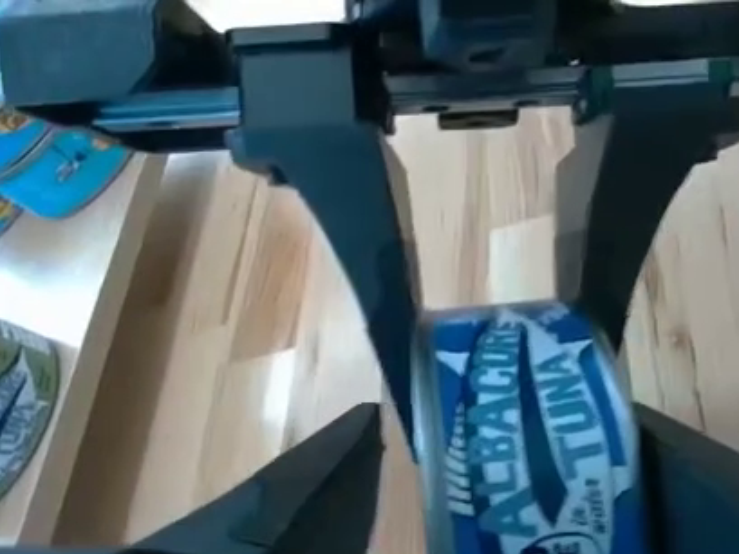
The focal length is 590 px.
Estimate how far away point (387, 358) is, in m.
0.123
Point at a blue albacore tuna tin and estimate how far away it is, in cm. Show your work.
Location: (526, 430)
Opposite edges: (425, 489), (639, 470)
Size in the image = √((639 − 425)² + (489 − 470)²) = 215 px
Real size ≈ 3.2 cm
Distance = focal length × real size ÷ size in the image = 590 × 3.2 ÷ 215 = 8.8 cm
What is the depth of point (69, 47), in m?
0.098
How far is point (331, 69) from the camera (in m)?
0.104
